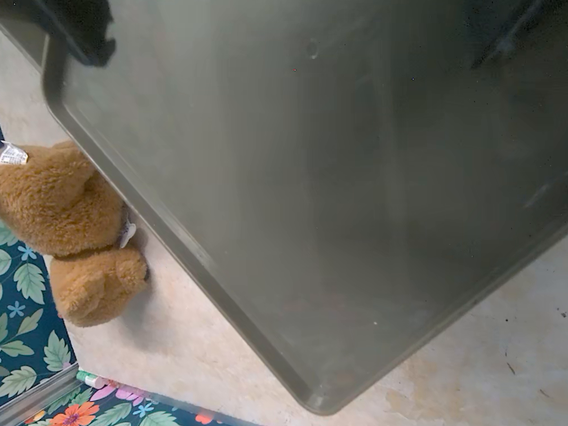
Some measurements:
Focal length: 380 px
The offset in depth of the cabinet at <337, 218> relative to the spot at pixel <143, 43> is -30 mm.
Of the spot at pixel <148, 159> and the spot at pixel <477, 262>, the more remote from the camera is the spot at pixel <148, 159>.
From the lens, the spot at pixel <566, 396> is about 294 mm away.
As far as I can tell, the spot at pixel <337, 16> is 121 mm from the camera.
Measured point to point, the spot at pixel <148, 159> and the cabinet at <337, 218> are 94 mm apart.
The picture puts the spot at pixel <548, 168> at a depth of 99 mm.
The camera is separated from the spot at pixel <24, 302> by 700 mm.
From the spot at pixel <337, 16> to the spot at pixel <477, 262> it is 81 mm.
